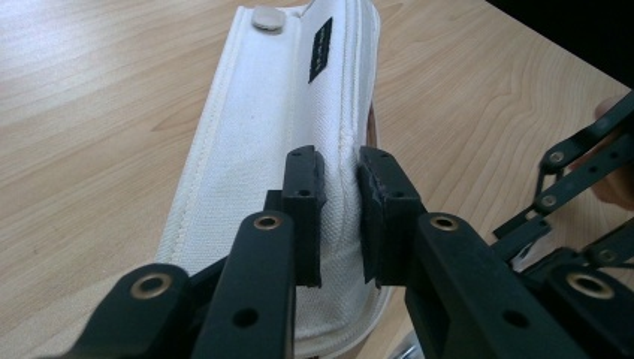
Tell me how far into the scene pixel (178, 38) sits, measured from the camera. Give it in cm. 25.0 centimetres or so.
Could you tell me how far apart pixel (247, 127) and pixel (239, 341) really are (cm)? Straight line: 16.9 centimetres.
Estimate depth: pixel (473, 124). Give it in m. Looks like 0.286 metres.
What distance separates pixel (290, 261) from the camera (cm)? Somewhere near 6.5 centimetres.
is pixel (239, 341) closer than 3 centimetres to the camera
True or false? False
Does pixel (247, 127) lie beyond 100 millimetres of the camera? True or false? True
